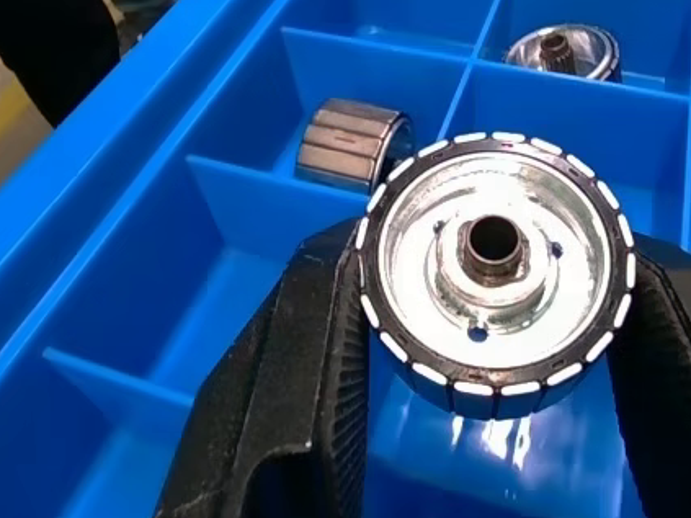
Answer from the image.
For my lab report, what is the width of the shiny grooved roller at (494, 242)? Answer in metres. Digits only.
0.036
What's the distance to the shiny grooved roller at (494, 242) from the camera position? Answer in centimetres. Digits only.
8.5
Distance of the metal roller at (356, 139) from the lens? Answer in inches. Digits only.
5.9
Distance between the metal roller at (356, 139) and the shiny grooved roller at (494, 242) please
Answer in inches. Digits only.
2.8
